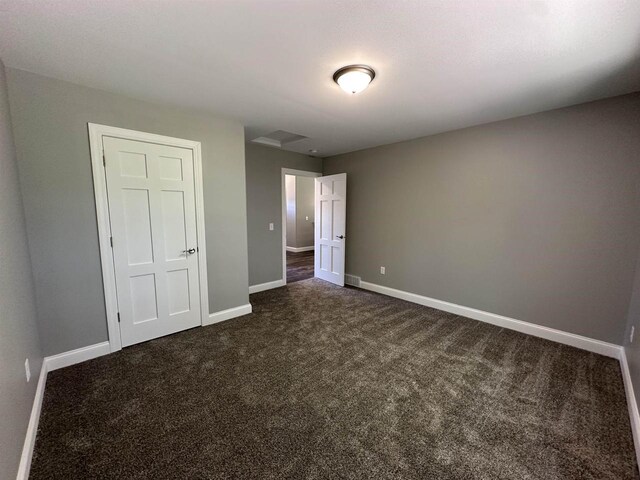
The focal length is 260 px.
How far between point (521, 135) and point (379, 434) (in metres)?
3.35

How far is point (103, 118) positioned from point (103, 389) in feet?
7.71

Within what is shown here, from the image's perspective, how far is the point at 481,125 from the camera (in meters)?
3.27

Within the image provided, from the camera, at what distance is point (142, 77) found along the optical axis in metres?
2.16

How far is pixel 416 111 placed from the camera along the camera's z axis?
2842 mm

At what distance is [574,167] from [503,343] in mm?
1965

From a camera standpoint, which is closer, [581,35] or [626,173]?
[581,35]

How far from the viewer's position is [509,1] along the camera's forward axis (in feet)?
4.46

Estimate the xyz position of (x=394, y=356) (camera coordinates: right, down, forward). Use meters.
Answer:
(0.73, 1.15, 2.57)

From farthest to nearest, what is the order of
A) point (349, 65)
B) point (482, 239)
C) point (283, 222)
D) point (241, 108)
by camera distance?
point (283, 222) → point (482, 239) → point (241, 108) → point (349, 65)

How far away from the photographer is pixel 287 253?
8281 mm

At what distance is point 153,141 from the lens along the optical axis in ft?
8.80

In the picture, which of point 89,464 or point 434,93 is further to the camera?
point 434,93

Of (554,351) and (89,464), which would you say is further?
(554,351)

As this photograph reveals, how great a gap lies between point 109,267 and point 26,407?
1.23 metres

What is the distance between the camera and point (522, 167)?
2.99 meters

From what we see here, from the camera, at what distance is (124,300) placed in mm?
2643

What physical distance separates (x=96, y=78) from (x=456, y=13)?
8.93 feet

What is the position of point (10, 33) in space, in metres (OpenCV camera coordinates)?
(-1.90, -1.27, 1.61)

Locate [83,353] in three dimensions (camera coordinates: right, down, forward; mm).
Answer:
(-2217, 1064, 2455)

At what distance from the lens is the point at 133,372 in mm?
2299

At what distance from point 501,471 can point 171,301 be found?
3127mm

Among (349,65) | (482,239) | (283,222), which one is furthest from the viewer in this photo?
(283,222)
